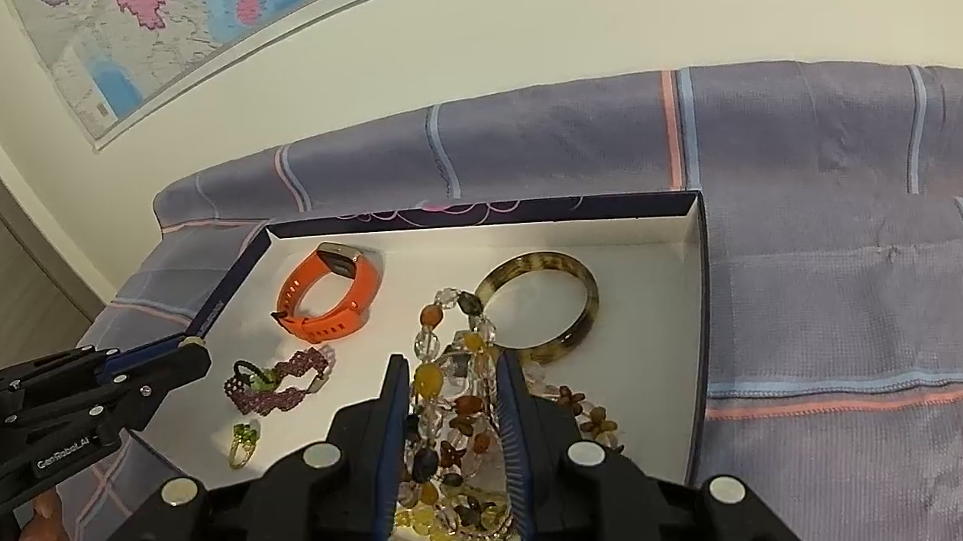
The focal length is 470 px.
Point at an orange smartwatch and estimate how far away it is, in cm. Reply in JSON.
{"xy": [342, 260], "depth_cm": 27.7}
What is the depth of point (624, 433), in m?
0.16
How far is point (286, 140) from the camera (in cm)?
42.3
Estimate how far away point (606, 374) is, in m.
0.18
